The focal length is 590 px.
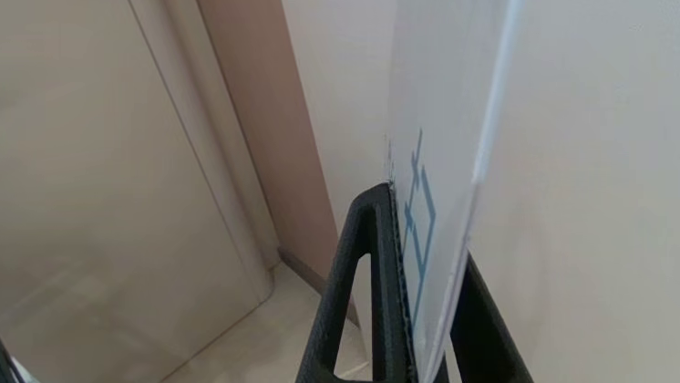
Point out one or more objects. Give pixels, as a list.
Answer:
- card (456,71)

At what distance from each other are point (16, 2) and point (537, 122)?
0.617m

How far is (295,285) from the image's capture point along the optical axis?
1200 millimetres

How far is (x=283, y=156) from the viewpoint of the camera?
975 mm

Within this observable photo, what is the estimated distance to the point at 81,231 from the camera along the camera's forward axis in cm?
87.0

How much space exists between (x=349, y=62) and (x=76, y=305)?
2.039 ft

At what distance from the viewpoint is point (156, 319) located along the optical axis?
40.62 inches

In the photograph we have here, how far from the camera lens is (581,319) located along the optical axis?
1.764ft

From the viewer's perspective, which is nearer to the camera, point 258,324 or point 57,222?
point 57,222

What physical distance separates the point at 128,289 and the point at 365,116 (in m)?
0.580

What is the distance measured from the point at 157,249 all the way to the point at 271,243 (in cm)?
28.8

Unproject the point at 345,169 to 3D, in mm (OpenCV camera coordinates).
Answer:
(5, -25, 695)

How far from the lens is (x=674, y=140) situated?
36.2 cm

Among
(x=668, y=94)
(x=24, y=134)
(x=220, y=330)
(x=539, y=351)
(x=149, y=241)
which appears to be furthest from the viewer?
(x=220, y=330)

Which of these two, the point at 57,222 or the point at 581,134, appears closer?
the point at 581,134

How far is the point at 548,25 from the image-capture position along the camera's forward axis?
0.382 m

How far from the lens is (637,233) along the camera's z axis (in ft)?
1.404

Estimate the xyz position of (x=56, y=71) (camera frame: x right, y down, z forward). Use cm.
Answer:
(-36.4, -15.3, 76.7)
